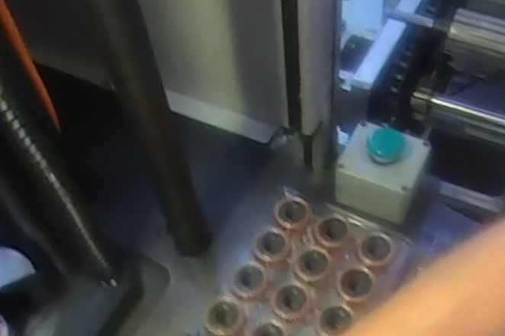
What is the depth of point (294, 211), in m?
0.580
